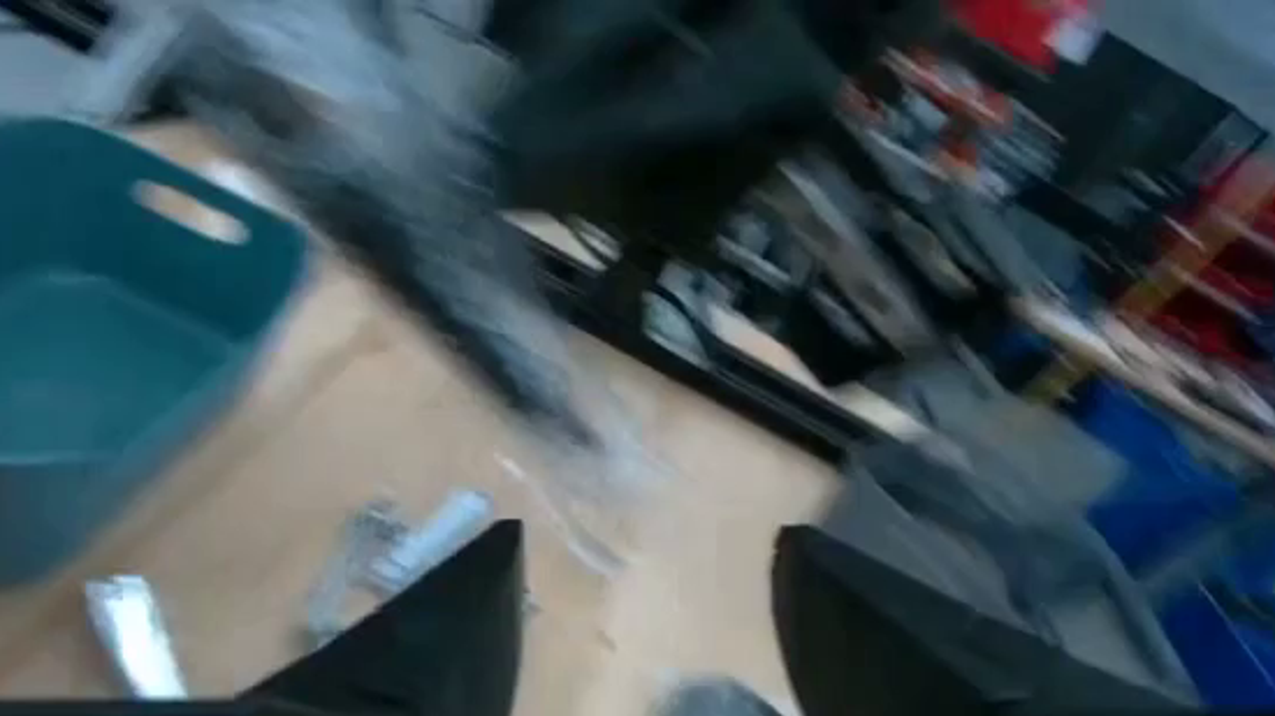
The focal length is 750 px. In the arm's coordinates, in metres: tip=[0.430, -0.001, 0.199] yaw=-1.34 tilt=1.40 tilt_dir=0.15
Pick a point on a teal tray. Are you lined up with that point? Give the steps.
Teal tray: at (49, 323)
Going straight down, the gripper lands: below the image
Offset right in the image ≈ -0.202 m
Offset up in the image ≈ 0.238 m
Image right, in the arm's axes = (cos(yaw), sin(yaw)) = (cos(-1.34), sin(-1.34)) = (0.229, -0.973)
Image up, in the arm's axes = (-sin(yaw), cos(yaw)) = (0.973, 0.229)
Move = offset right × image right + offset up × image up = -0.202 × (0.229, -0.973) + 0.238 × (0.973, 0.229) = (0.185, 0.251) m
Goal = tip + move = (0.430, -0.001) + (0.185, 0.251) = (0.615, 0.250) m
Length of the move = √(0.185² + 0.251²) = 0.312 m
Lined up (within 0.02 m)? 0.312 ≥ 0.02, so no
